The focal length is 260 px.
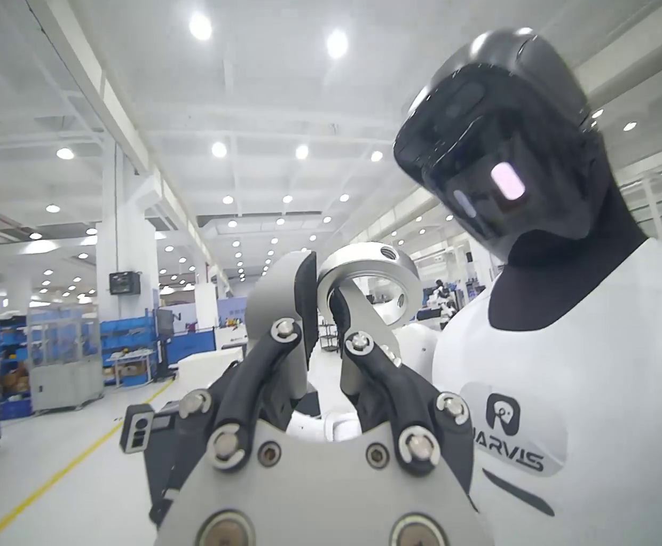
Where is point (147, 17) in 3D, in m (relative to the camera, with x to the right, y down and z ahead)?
(-2.141, -2.998, 2.657)

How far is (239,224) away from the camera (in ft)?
25.01

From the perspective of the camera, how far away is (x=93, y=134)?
405.2cm

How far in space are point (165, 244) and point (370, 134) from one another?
611.4 cm

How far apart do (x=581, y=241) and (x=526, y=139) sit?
11.6 cm

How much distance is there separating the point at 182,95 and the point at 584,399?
517.4cm

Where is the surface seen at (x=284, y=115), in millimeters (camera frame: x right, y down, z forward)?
(-776, -2659, 4237)

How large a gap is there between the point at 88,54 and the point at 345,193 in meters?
5.43

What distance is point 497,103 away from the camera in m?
0.20

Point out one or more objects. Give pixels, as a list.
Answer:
- silver metal ring [401,269]

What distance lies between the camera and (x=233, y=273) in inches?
305.50

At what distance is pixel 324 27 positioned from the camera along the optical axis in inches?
119.60

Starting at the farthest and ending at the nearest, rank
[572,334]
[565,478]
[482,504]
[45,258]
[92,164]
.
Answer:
1. [45,258]
2. [92,164]
3. [482,504]
4. [572,334]
5. [565,478]

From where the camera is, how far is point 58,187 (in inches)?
196.73

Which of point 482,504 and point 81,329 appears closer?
point 482,504

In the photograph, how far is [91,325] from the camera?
448.2cm

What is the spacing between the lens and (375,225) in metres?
8.12

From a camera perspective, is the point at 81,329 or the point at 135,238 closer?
the point at 81,329
